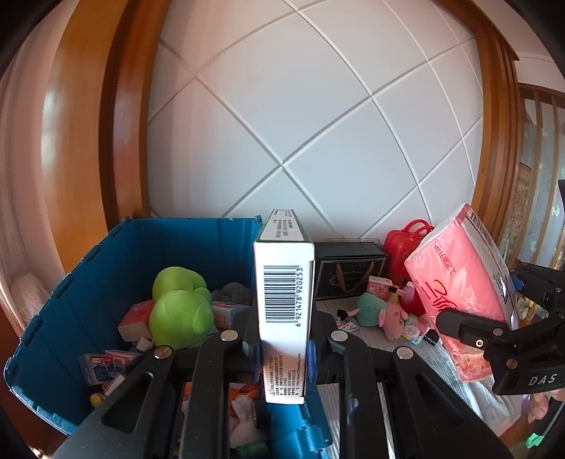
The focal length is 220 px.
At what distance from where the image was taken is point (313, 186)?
0.713m

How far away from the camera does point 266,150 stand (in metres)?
0.636

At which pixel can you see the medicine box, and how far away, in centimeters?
(284, 311), 7.2 centimeters

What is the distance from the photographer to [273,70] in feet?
1.717

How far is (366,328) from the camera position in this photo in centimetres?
61.8

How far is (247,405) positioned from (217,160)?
639mm

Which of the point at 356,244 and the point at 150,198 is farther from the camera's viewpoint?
the point at 356,244

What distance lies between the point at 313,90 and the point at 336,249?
0.540 m

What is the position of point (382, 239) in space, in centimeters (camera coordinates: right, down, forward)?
(43.3, 0.1, 86.0)

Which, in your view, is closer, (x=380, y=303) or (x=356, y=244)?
(x=380, y=303)

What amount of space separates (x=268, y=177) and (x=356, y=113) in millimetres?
382

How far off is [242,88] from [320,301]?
0.751 m

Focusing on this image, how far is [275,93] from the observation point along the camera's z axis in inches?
22.04

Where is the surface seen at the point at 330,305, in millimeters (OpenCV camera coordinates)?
(168, 232, 719)

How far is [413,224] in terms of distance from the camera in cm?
77.6

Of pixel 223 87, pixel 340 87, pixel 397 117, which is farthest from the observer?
pixel 397 117

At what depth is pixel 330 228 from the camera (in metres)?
0.792

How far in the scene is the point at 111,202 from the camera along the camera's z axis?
491 millimetres
